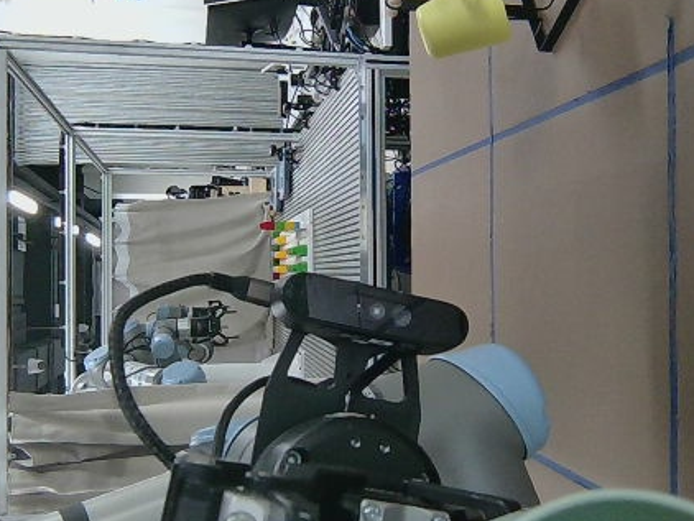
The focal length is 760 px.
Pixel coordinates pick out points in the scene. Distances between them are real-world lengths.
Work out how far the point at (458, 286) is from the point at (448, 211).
12.7 centimeters
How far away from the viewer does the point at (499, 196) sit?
101.3 centimeters
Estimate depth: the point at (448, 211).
121.9 centimeters
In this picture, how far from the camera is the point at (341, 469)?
25.7 centimeters
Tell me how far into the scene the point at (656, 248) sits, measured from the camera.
66.7 centimeters
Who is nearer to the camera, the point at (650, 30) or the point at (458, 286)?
The point at (650, 30)
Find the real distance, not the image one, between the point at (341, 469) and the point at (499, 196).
79.9 centimeters
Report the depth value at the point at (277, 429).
31.7 centimeters
